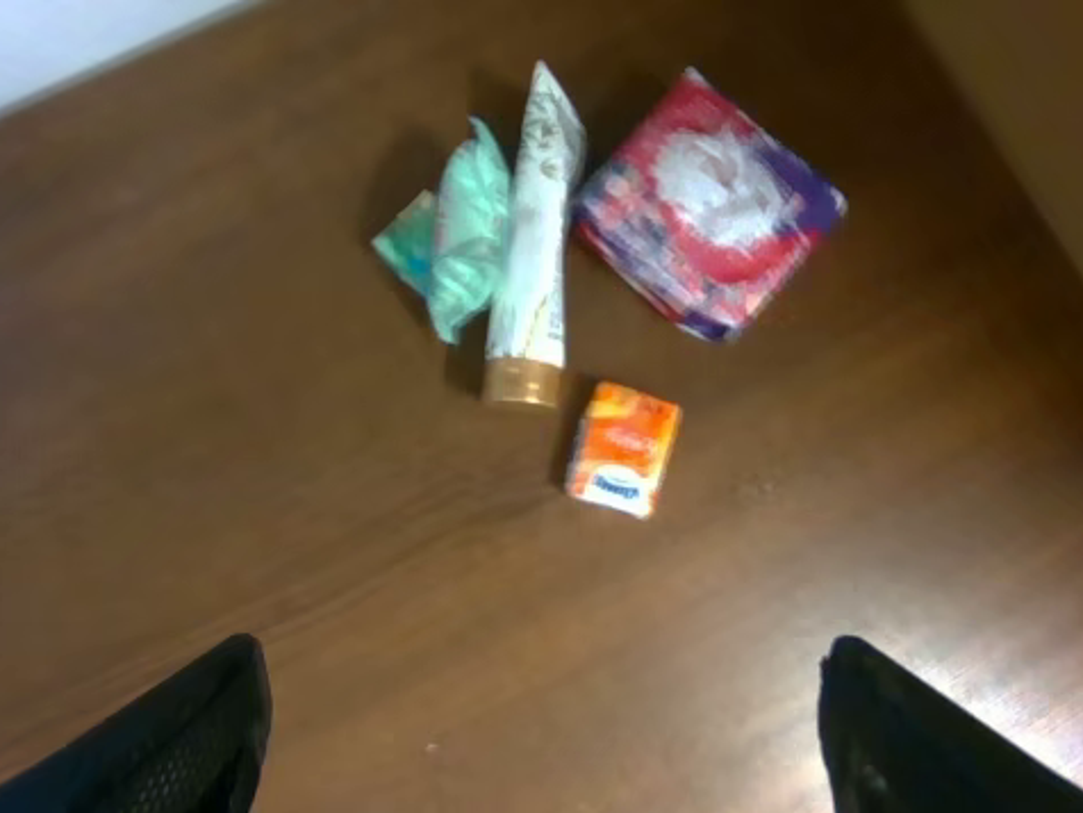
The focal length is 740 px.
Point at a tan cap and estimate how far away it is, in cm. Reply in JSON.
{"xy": [522, 379], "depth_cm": 45.5}
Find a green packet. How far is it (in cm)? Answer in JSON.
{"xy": [440, 247], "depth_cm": 42.7}
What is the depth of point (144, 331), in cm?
49.7
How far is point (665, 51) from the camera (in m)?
0.551
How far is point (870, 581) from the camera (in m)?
0.485
